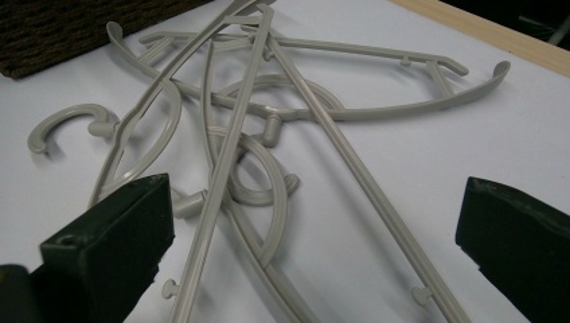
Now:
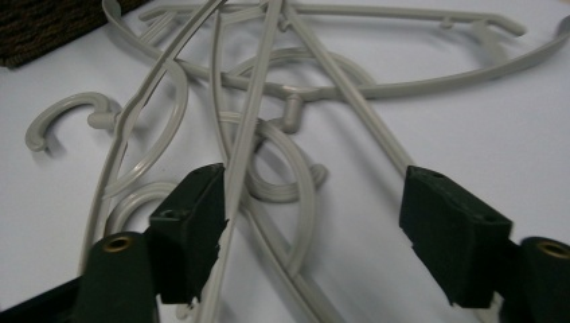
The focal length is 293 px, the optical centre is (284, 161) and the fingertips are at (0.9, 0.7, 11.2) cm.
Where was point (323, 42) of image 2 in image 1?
[300, 71]
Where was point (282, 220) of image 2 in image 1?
[258, 220]
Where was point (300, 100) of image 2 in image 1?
[279, 119]
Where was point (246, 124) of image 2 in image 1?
[230, 137]
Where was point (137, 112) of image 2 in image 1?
[134, 123]
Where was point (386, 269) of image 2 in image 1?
[346, 263]
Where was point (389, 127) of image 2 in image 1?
[352, 145]
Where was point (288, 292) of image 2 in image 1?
[260, 280]
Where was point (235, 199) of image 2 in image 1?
[218, 201]
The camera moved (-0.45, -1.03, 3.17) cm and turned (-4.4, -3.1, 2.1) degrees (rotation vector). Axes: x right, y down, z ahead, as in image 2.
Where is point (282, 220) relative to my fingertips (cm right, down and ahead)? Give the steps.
Same point in image 1: (258, 220)
Lens distortion: small
Corrected for the turn = (258, 220) rotated by (4.4, 3.1, -2.1) degrees = (276, 197)
Parallax in y = 197 - 220 = -23 px
Pixels from centre = 197 - 161 = 36 px
Depth = (focal length · move down - pixels from centre · move ahead) / parallax = (293 · (-1.03) - 36 · 3.17) / (-23) = (-301.79 - 114.12) / (-23) = -415.91 / (-23) = 18.1 cm
Right of the camera = (x - centre x) · depth / focal length = (282 - 284) · 18.1 / 293 = -0.1 cm
Down from the camera = (y - centre y) · depth / focal length = (220 - 161) · 18.1 / 293 = 3.6 cm
Offset = (right, down, depth) - fingertips = (-0.1, 3.6, 18.1) - (0.9, 0.7, 11.2) = (-1.0, 2.9, 6.9) cm
Would closing now pinch that exact spot? no
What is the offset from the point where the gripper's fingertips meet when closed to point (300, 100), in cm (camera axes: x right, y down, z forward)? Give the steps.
Same point in image 1: (279, 119)
Lens distortion: small
Corrected for the turn = (279, 119) rotated by (4.4, 3.1, -2.1) degrees = (293, 96)
Parallax in x = 293 - 300 = -7 px, too small to triangulate
Depth by eye ≈ 22.3 cm
Right of the camera = (x - centre x) · depth / focal length = (300 - 284) · 22.3 / 293 = 1.2 cm
Down from the camera = (y - centre y) · depth / focal length = (100 - 161) · 22.3 / 293 = -4.6 cm
Offset = (right, down, depth) - fingertips = (1.2, -4.6, 22.3) - (0.9, 0.7, 11.2) = (0.3, -5.3, 11.1) cm
Would closing now pinch that exact spot? no
